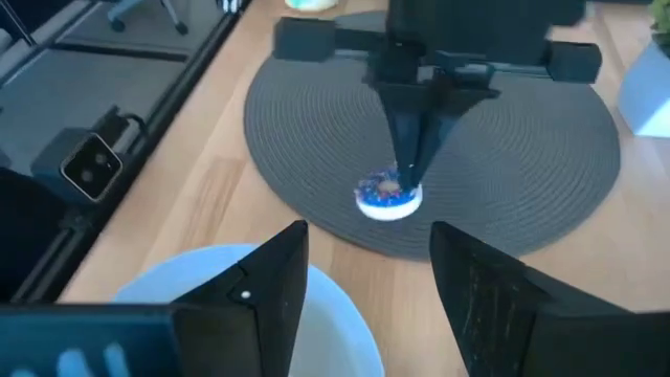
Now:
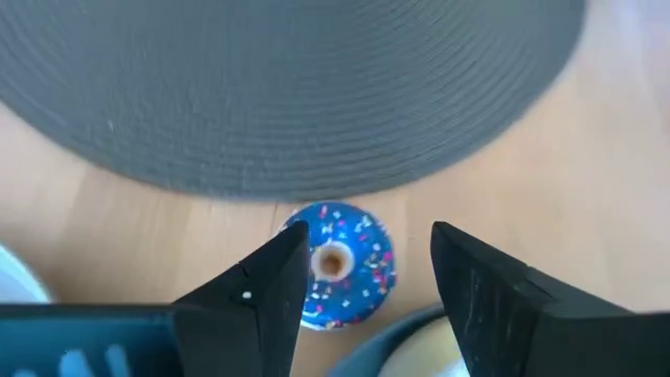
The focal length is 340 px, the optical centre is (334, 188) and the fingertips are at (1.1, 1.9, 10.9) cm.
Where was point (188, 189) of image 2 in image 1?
[392, 253]
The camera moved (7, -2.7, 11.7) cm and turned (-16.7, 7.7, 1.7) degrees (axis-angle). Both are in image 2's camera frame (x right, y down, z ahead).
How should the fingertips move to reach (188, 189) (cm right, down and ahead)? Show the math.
Same point in image 1: (392, 253)
Lens distortion: small
Corrected for the turn = (392, 253) rotated by (16.7, -7.7, -1.7) degrees = (345, 152)
Shift in x = 345 - 188 = 157 px
Pixels from centre = 345 - 334 = 11 px
Depth = (focal length * move right - pixels from centre * move ahead) / shift = (340 * 7 - 11 * 11.7) / 157 = (2380 - 128.7) / 157 = 2251.3 / 157 = 14.3 cm
Right of the camera = (x - centre x) * depth / focal length = (188 - 334) * 14.3 / 340 = -6.1 cm
Down from the camera = (y - centre y) * depth / focal length = (189 - 188) * 14.3 / 340 = 0.0 cm
Offset = (right, down, depth) - fingertips = (-6.1, 0.0, 14.3) - (1.1, 1.9, 10.9) = (-7.2, -1.9, 3.4) cm
Is that point where the fingertips would close? no
